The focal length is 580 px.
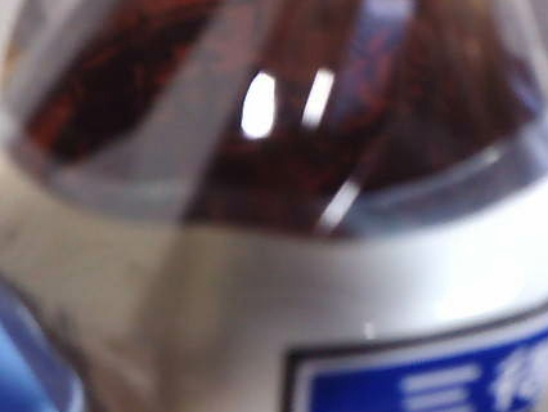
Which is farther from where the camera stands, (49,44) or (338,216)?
(49,44)

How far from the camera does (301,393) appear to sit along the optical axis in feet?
0.21

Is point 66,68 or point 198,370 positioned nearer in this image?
point 198,370

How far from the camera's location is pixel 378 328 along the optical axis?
4.94 inches

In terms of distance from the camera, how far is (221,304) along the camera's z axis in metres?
0.14

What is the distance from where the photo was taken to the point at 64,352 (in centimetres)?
20.7

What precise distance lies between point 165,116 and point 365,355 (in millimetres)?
191

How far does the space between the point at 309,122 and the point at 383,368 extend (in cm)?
21.8

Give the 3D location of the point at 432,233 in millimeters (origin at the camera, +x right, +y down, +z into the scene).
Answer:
(68, 12, 244)

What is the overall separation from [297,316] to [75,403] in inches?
3.43

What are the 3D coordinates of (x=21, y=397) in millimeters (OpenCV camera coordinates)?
(-102, 78, 243)

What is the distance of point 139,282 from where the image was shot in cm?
21.0

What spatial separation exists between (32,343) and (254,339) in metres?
0.16

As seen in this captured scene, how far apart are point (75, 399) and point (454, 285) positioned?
156 mm

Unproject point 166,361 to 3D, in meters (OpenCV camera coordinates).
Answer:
(-0.024, 0.035, 0.132)

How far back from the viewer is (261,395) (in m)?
0.06

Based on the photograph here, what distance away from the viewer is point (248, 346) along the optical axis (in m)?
0.10

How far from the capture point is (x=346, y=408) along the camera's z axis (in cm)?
6.0

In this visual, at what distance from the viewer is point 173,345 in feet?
0.45

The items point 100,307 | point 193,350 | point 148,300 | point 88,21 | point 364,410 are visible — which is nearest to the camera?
point 364,410

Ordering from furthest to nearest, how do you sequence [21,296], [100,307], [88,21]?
[88,21]
[21,296]
[100,307]

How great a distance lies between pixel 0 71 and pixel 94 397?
0.35 m

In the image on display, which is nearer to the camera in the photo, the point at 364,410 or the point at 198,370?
the point at 364,410
